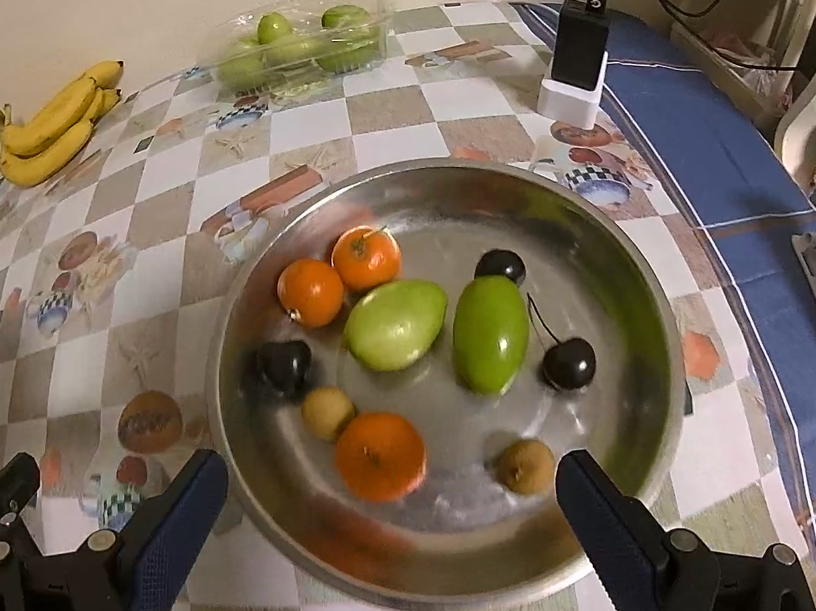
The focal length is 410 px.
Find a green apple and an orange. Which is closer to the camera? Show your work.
Green apple: pixel (273, 26), depth ≈ 34.1 cm
Orange: pixel (381, 463), depth ≈ 16.5 cm
Depths: 16.5 < 34.1
Answer: orange
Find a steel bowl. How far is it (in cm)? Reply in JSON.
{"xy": [459, 545], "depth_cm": 17.4}
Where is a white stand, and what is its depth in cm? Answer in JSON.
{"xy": [572, 105], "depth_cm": 26.2}
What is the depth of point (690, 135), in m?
0.265
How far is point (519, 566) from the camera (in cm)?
15.1
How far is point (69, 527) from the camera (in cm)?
19.4
